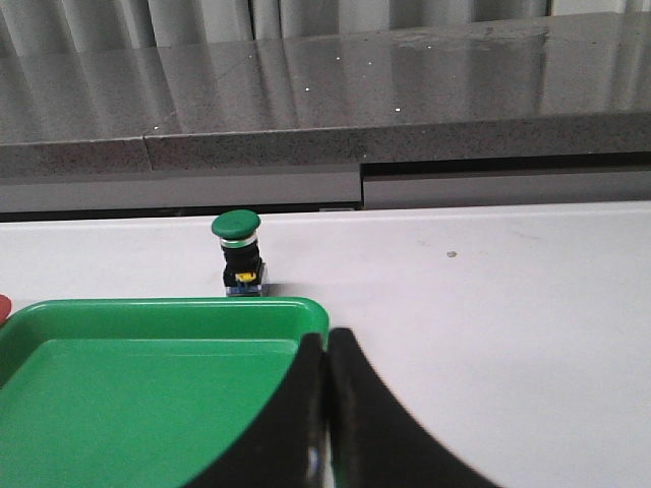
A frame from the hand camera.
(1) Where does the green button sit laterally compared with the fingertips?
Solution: 7.1 cm left
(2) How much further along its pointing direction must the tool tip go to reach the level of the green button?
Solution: roughly 26.5 cm
